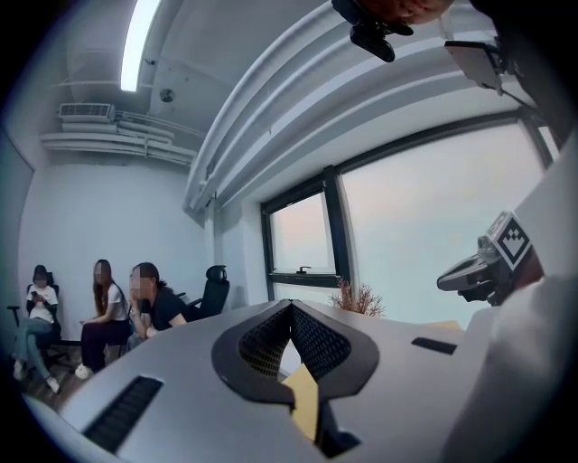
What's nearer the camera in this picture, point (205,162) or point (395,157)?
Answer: point (395,157)
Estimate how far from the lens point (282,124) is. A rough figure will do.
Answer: ~88 centimeters
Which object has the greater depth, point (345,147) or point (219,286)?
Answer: point (219,286)
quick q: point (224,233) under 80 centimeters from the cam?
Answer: no
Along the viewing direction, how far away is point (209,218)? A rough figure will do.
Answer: ~179 centimeters
